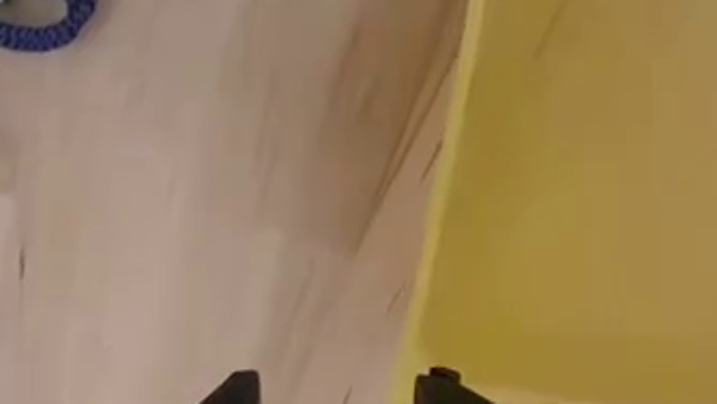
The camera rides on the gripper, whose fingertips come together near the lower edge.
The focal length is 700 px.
fingertips to the yellow plastic tray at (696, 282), forward component along the gripper's axis only, in centimetres?

5.9cm

Right or left: which way to slide the gripper toward the yellow plastic tray?

right

